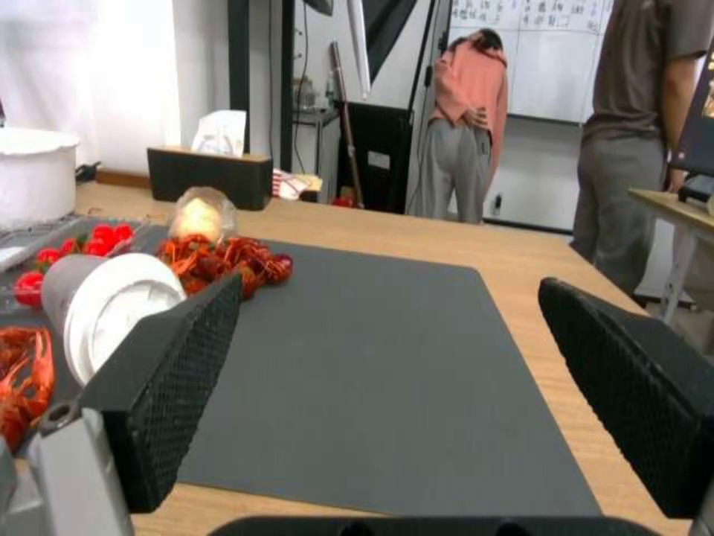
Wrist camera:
Which sits further from the lens, the surface at (394, 113) or the bare mat near (358, 372)? Answer: surface at (394, 113)
how far away is the surface at (341, 142) from the camera in this shot
Report lengths in feet. Just the number. Answer: 9.0
Give me the direct distance from the surface at (341, 142) to the bare mat near (358, 372). Report lengths in feet. Just the number. Answer: 8.3
I'd like to know the distance between the surface at (452, 164) and the surface at (614, 226). Report lengths in feet. Just the number. Answer: 2.3
Which has the lower depth value, the surface at (50, 117) or the surface at (614, 226)? Answer: surface at (50, 117)
Is it the case that the surface at (572, 94) lies farther from the camera than the surface at (452, 164)? True or false? Answer: True
